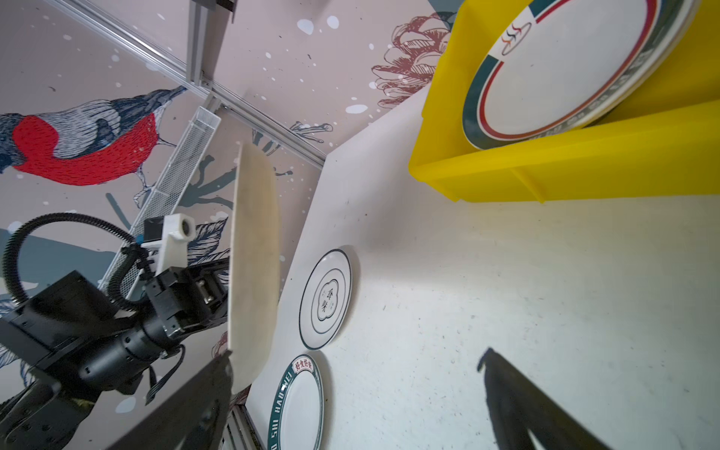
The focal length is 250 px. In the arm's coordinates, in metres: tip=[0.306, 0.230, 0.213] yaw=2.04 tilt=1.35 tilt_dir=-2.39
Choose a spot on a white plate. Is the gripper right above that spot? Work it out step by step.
White plate: pixel (298, 404)
Going straight down, the gripper lands at: (563, 416)
Offset right in the picture ≈ -0.395 m
Offset up in the picture ≈ 0.056 m
Picture right, in the arm's axes = (cos(yaw), sin(yaw)) = (cos(2.04), sin(2.04)) = (-0.452, 0.892)
Picture up, in the arm's axes = (-sin(yaw), cos(yaw)) = (-0.892, -0.452)
Move = offset right × picture right + offset up × picture up = -0.395 × (-0.452, 0.892) + 0.056 × (-0.892, -0.452) = (0.129, -0.378) m
Goal = tip + move = (0.306, 0.230) + (0.129, -0.378) = (0.435, -0.148) m
Distance to move = √(0.129² + (-0.378)²) = 0.399 m
Lined up (within 0.02 m)? 0.399 ≥ 0.02, so no
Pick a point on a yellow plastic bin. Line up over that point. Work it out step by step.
Yellow plastic bin: pixel (651, 150)
Going straight down, the gripper lands at: (563, 416)
Offset right in the picture ≈ 0.125 m
Offset up in the picture ≈ 0.098 m
Picture right, in the arm's axes = (cos(yaw), sin(yaw)) = (cos(2.04), sin(2.04)) = (-0.452, 0.892)
Picture up, in the arm's axes = (-sin(yaw), cos(yaw)) = (-0.892, -0.452)
Move = offset right × picture right + offset up × picture up = 0.125 × (-0.452, 0.892) + 0.098 × (-0.892, -0.452) = (-0.144, 0.067) m
Goal = tip + move = (0.306, 0.230) + (-0.144, 0.067) = (0.162, 0.297) m
Distance to move = √((-0.144)² + 0.067²) = 0.159 m
Lined up before the move (within 0.02 m)? 0.159 ≥ 0.02, so no
